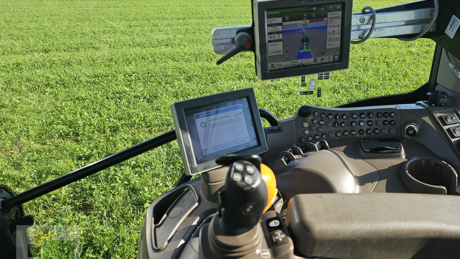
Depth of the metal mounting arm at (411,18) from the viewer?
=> Close to 0.899 metres.
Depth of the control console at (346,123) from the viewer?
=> Close to 0.947 metres.
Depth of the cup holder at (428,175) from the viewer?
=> Close to 0.925 metres.
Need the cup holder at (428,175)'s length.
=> It's 0.113 metres long.
